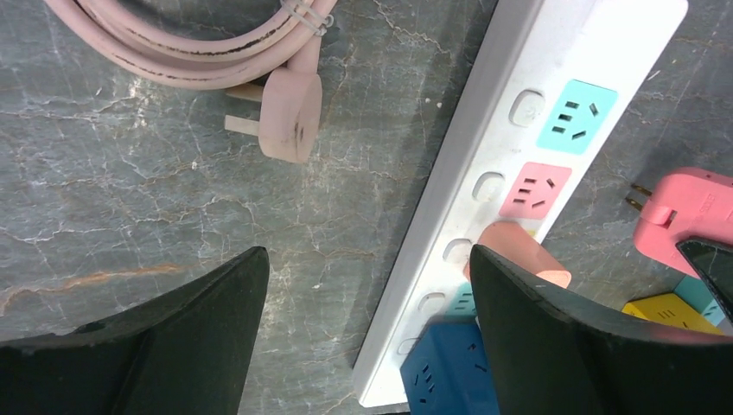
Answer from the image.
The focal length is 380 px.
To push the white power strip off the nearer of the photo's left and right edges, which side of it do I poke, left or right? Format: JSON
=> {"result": "left"}
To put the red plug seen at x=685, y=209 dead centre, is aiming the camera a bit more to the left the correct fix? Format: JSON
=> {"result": "no"}
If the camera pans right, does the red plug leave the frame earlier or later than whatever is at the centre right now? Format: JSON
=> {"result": "later"}
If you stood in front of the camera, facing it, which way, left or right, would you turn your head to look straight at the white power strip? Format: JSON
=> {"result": "left"}
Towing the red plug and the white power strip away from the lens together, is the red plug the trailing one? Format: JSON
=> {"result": "no"}
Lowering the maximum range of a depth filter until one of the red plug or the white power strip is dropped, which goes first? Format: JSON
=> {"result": "the red plug"}
